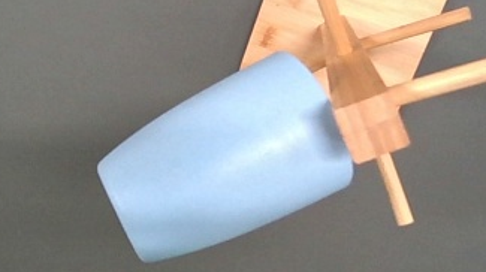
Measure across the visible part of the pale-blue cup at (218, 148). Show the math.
Physical size ≈ 6.9 cm
Edges: (193, 98), (258, 227)
Apparent size = sqrt((258 - 193)^2 + (227 - 98)^2) = 144 px
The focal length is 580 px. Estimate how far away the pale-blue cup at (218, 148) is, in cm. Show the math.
Depth = focal length * physical size / apparent size = 580 * 6.9 / 144 = 27.8 cm
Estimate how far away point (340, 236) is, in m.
0.613
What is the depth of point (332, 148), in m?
0.265
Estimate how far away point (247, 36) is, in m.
0.573
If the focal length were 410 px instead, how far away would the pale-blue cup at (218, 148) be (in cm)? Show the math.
Depth = focal length * physical size / apparent size = 410 * 6.9 / 144 = 19.6 cm
